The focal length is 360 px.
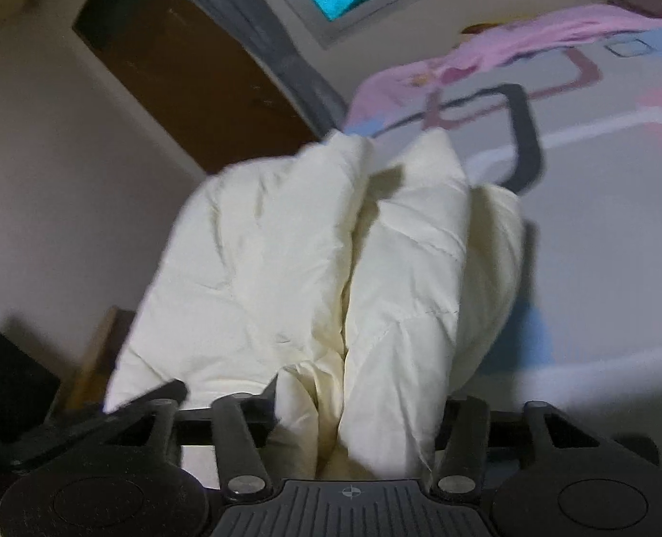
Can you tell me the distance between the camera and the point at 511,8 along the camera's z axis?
1.21 meters

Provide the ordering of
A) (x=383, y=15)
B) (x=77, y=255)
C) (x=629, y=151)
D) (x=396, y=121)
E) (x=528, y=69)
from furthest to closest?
(x=77, y=255)
(x=383, y=15)
(x=396, y=121)
(x=528, y=69)
(x=629, y=151)

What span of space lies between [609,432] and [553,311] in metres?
0.08

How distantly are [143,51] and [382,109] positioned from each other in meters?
1.83

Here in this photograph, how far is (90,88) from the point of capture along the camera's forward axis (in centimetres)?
184.5

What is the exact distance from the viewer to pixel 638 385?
0.11m

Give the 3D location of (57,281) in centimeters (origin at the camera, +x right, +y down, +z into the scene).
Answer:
(-147.6, 3.4, 151.9)

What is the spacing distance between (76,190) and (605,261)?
7.646 ft

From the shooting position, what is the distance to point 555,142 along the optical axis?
263mm

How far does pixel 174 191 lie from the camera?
230.7cm

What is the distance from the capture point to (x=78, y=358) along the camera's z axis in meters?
1.51

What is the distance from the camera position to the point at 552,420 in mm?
75

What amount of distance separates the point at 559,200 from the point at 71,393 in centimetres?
178.5

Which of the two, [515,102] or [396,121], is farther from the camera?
[396,121]

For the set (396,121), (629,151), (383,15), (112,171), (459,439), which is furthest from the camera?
(112,171)

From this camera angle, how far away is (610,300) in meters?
0.15

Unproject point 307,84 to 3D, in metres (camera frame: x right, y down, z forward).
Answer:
(-0.129, -0.957, 1.695)

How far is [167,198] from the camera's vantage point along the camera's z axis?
7.381ft

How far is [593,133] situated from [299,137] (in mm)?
1953

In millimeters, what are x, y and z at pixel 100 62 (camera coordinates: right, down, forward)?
(-1641, -1483, 1834)

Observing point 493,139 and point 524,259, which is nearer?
point 524,259
